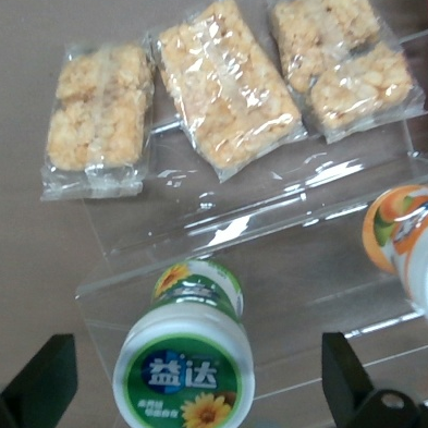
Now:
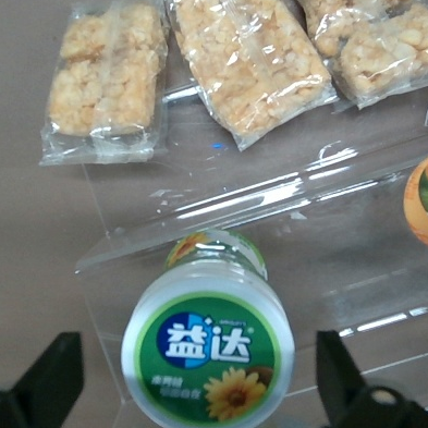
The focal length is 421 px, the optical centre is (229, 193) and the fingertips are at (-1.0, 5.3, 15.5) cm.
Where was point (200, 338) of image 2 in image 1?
[176, 370]
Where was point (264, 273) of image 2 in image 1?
[239, 300]
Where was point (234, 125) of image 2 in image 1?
[215, 160]
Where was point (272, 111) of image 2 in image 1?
[249, 147]
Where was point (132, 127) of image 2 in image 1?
[122, 164]
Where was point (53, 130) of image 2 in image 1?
[52, 169]
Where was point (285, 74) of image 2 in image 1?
[260, 113]
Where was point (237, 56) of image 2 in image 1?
[217, 94]
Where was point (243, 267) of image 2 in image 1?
[215, 305]
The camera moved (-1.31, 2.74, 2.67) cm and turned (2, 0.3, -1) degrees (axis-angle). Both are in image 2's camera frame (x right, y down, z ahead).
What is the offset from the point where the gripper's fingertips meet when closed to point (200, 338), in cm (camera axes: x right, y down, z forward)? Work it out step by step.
In image 1: (176, 370)
Lens distortion: small
Corrected for the turn = (176, 370) rotated by (-2, -0.3, 1) degrees = (170, 387)
Shift in y = 387 - 338 = 49 px
Pixels from centre = 387 - 193 = 194 px
Depth = (focal length * move down - pixels from centre * move ahead) / shift = (421 * 2.74 - 194 * 2.67) / 49 = (1153.54 - 517.98) / 49 = 635.56 / 49 = 13.0 cm
Right of the camera = (x - centre x) * depth / focal length = (200 - 229) * 13.0 / 421 = -0.9 cm
Down from the camera = (y - centre y) * depth / focal length = (338 - 193) * 13.0 / 421 = 4.5 cm
Offset = (right, down, depth) - fingertips = (-0.9, 4.5, 13.0) - (-1.0, 5.3, 15.5) = (0.1, -0.8, -2.5) cm
Would the fingertips close on that exact spot? maybe
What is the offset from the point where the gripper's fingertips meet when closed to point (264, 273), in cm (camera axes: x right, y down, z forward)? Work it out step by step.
In image 1: (239, 300)
Lens distortion: small
Corrected for the turn = (239, 300) rotated by (-2, -0.3, 1) degrees = (235, 316)
Shift in y = 316 - 273 = 43 px
Pixels from centre = 316 - 193 = 123 px
Depth = (focal length * move down - pixels from centre * move ahead) / shift = (421 * 2.74 - 123 * 2.67) / 43 = (1153.54 - 328.41) / 43 = 825.13 / 43 = 19.2 cm
Right of the camera = (x - centre x) * depth / focal length = (264 - 229) * 19.2 / 421 = 1.6 cm
Down from the camera = (y - centre y) * depth / focal length = (273 - 193) * 19.2 / 421 = 3.6 cm
Offset = (right, down, depth) - fingertips = (1.6, 3.6, 19.2) - (-1.0, 5.3, 15.5) = (2.6, -1.7, 3.7) cm
Would the fingertips close on that exact spot? no
